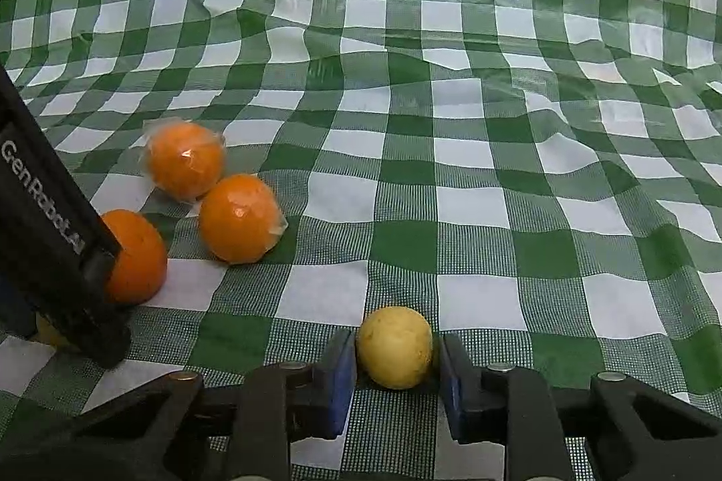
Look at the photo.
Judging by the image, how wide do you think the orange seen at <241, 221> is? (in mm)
I'd estimate 35 millimeters.
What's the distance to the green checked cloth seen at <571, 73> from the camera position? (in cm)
The camera is 34.6 centimeters from the green checked cloth seen at <571, 73>.
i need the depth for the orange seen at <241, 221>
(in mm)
Looks like 189 millimeters.
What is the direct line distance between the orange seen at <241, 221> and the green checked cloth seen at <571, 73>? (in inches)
Looks like 10.7 inches.
